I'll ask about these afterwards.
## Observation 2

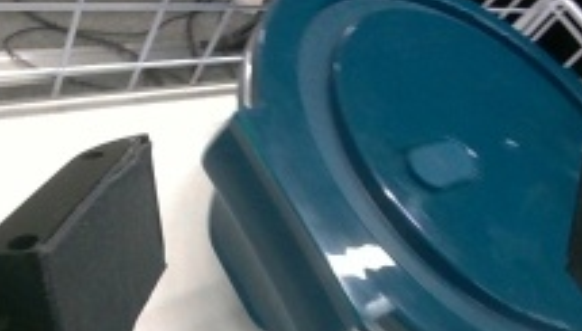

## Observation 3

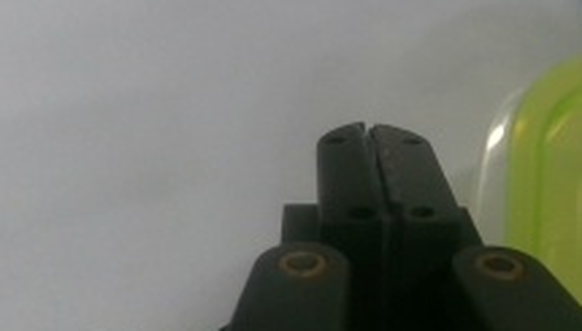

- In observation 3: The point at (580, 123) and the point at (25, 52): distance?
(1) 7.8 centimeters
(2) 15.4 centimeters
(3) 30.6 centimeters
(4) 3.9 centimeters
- 2
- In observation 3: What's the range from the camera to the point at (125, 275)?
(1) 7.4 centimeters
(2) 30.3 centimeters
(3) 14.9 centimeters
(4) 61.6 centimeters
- 3
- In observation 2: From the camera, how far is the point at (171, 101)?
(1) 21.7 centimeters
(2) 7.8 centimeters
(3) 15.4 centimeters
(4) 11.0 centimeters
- 1
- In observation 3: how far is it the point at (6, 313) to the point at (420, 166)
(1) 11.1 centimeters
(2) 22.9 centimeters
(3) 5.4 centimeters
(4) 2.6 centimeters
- 1
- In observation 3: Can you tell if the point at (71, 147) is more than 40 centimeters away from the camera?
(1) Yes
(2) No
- 2
